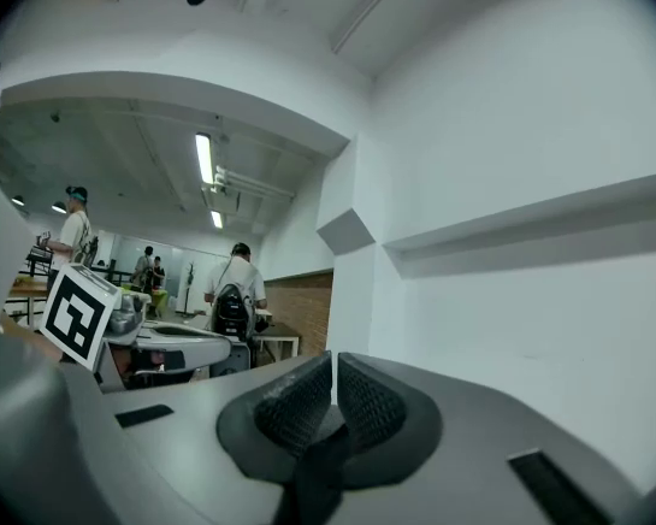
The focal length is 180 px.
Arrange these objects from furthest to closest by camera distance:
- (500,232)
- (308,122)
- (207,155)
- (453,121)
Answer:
(207,155), (308,122), (453,121), (500,232)

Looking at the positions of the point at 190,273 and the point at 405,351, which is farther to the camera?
the point at 190,273

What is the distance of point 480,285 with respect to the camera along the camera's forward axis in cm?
55.9

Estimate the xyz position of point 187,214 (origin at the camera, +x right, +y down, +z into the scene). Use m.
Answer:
(-4.548, -1.533, 4.938)

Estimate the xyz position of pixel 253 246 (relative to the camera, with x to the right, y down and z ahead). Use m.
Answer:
(-2.479, -0.539, 5.784)

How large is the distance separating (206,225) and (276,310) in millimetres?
4014

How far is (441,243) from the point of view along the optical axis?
74.5 cm

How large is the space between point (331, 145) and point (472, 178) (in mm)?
890

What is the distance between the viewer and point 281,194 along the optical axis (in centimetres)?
305.7

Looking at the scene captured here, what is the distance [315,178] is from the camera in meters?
2.26

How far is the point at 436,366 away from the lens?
0.65 metres

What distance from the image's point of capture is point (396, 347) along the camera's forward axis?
0.86m

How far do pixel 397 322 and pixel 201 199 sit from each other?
18.812ft

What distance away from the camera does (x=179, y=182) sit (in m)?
3.61

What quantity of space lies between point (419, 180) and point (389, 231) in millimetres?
284

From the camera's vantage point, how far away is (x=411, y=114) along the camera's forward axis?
0.83 metres

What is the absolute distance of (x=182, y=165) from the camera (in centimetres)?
300.8

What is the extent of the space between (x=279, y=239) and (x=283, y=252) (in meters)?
0.59

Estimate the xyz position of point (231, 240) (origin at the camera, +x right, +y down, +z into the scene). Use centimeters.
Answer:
(-313.2, -72.4, 550.4)

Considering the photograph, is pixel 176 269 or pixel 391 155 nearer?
pixel 391 155

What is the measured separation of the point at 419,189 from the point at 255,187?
2876 mm

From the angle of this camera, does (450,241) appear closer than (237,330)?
Yes

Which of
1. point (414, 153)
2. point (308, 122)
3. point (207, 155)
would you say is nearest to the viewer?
point (414, 153)
